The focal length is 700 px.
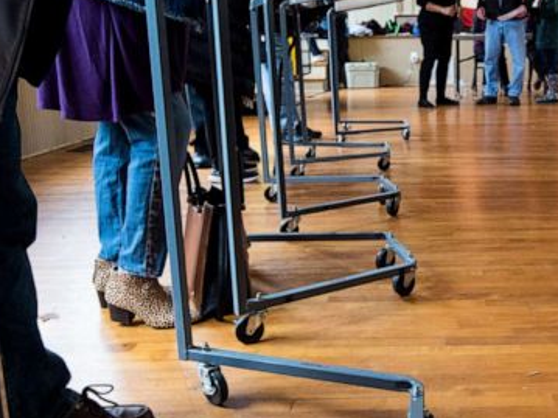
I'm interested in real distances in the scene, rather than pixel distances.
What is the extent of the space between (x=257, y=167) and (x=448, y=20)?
98.9 inches

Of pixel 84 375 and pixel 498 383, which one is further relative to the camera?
pixel 84 375

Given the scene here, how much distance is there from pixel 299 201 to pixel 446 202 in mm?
586

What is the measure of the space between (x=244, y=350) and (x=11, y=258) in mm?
587

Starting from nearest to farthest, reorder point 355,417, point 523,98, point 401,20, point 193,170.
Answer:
point 355,417
point 193,170
point 523,98
point 401,20

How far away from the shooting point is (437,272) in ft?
6.29

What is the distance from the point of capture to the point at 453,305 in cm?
169

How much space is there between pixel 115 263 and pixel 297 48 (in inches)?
73.8

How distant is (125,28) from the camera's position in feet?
5.11

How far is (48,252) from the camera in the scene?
2417mm

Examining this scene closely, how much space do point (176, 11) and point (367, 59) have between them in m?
6.00

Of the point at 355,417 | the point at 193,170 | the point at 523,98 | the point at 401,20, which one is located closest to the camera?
the point at 355,417

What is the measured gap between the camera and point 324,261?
2098mm

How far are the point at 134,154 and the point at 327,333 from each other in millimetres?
594

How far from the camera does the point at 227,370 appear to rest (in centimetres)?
154

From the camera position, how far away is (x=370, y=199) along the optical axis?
2.33 metres

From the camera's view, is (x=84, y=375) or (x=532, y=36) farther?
(x=532, y=36)

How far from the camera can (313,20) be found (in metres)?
4.61

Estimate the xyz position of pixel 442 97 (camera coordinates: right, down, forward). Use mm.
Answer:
(1339, -911, 5619)

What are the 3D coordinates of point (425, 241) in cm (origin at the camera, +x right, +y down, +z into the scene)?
(46, 10, 220)

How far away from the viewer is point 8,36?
3.27 ft

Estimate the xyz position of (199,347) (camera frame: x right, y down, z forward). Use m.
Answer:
(-0.12, 0.24, 1.37)
